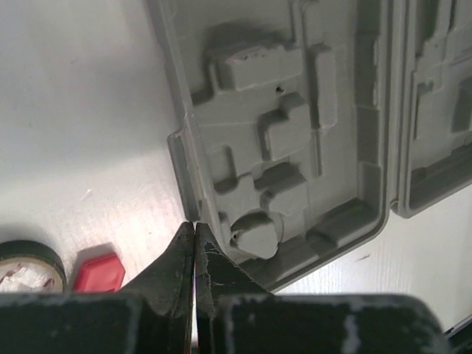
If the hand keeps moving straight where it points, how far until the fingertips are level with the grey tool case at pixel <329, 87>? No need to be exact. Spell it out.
eight centimetres

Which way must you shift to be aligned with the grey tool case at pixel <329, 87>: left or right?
right

